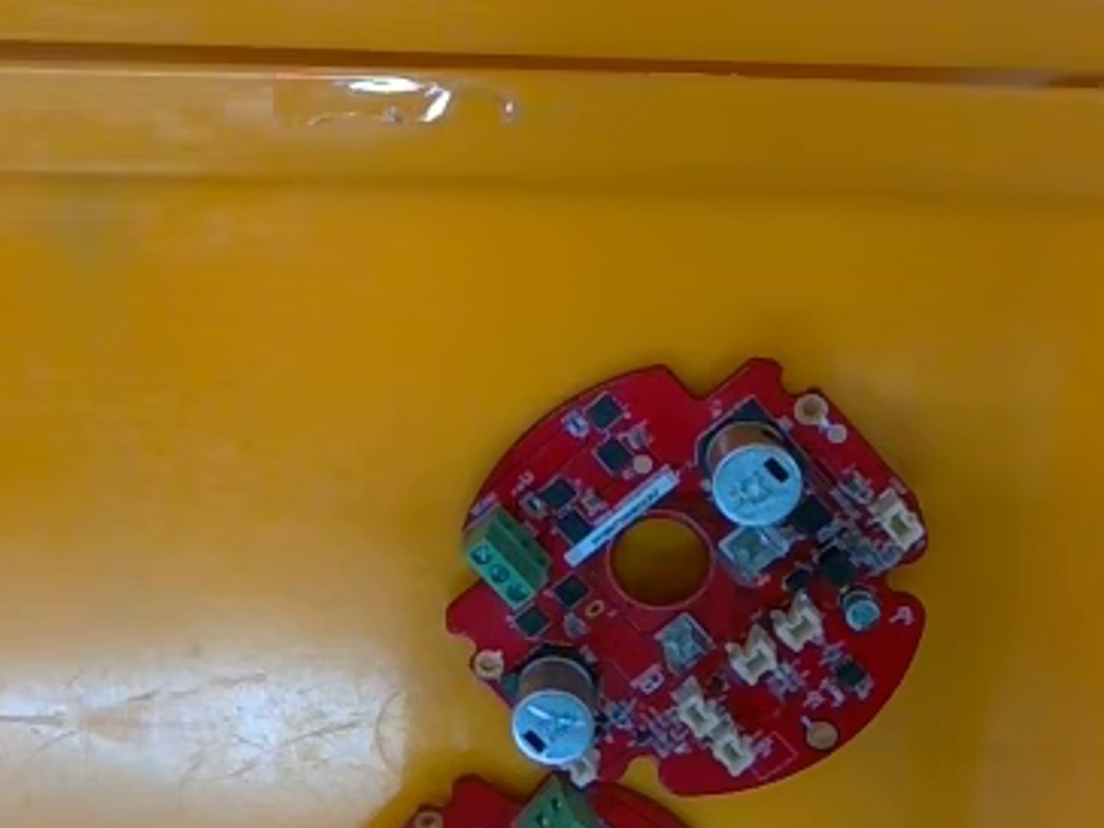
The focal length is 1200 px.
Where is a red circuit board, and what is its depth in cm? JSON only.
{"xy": [768, 659], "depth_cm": 23.6}
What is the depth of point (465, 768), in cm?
26.5
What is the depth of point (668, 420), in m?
0.23
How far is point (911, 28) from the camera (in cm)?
15.0
